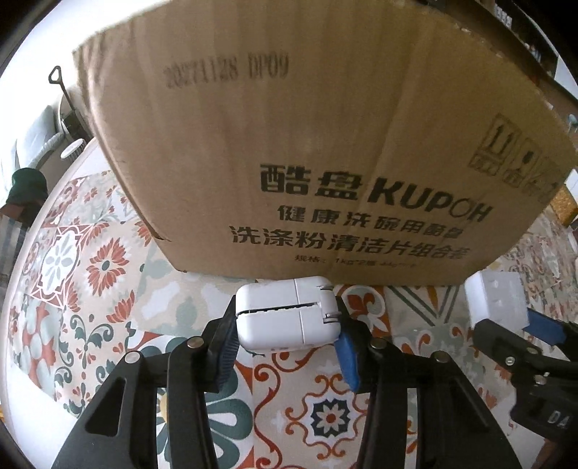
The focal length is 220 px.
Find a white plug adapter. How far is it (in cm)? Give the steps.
Position in the image: (287, 318)
Endpoints: (236, 321), (338, 310)
Span in pixels = √((338 - 236)² + (321 - 310)²) = 103 px
Real span ≈ 4.3 cm
Depth = focal length × real span / span in pixels = 220 × 4.3 / 103 = 9.2 cm
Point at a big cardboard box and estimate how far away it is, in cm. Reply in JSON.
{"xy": [307, 137], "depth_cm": 5.9}
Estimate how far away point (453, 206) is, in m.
0.07
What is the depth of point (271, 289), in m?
0.10
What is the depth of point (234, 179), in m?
0.07
